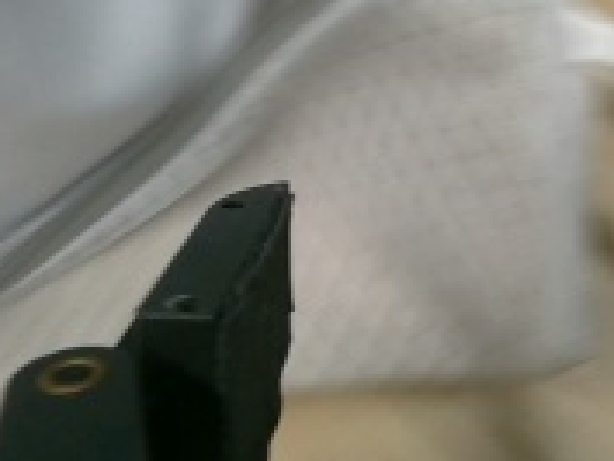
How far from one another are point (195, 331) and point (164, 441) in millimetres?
12

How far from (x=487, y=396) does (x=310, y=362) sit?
0.03 meters

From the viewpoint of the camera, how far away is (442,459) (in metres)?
0.14

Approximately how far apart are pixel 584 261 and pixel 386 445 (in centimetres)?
5.3

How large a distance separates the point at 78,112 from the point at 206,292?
0.12 meters

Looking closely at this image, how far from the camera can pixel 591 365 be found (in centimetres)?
14.0

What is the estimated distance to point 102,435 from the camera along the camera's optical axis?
0.07 meters

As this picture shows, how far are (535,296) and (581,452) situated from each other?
0.03 m

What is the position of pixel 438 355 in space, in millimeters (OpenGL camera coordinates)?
(25, -23, -142)

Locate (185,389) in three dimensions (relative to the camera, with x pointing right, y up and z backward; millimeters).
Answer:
(-11, -15, -74)

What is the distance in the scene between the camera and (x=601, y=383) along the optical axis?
0.455ft

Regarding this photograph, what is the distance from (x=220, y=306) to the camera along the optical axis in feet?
0.24

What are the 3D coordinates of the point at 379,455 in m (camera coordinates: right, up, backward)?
(0.014, -0.040, -0.137)

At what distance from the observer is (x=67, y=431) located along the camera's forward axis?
0.216 ft

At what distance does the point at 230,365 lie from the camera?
0.07m

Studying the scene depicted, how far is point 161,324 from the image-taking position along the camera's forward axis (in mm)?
73

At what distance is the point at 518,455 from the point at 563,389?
0.01 m

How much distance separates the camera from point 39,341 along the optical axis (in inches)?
5.95
